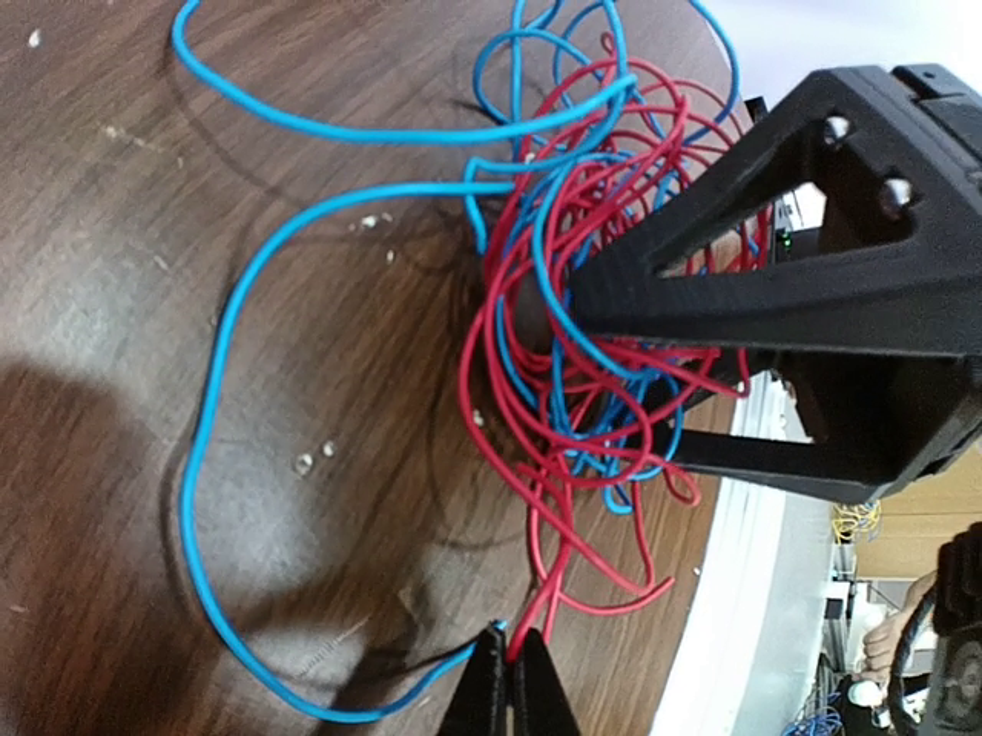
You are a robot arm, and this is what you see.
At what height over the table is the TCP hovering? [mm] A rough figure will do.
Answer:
18 mm
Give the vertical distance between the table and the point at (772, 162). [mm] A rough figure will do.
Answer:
68 mm
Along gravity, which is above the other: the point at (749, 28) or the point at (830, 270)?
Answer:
the point at (830, 270)
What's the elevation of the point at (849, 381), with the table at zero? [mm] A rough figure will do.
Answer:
72 mm
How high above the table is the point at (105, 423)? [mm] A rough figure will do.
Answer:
0 mm
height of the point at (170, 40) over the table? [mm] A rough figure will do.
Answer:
0 mm
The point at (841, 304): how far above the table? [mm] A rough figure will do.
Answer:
78 mm
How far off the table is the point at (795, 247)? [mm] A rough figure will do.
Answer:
23 mm
